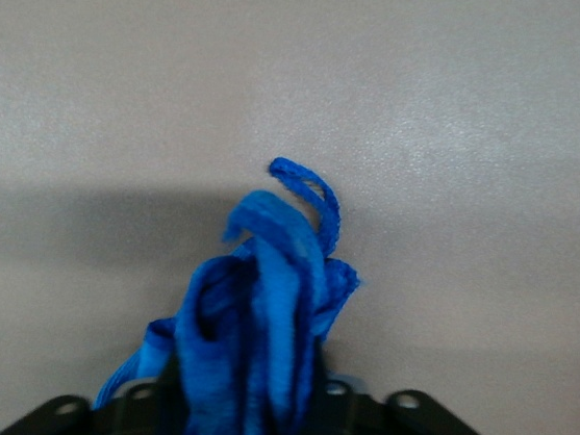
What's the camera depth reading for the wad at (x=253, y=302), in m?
0.126
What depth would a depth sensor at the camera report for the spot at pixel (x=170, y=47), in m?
0.144
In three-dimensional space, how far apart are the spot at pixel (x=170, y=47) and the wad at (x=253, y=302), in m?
0.096
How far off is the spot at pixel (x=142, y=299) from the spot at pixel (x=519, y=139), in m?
0.152
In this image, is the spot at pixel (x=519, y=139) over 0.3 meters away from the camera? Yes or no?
No.
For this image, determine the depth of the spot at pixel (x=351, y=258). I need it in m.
0.151
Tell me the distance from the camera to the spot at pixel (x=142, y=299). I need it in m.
0.152
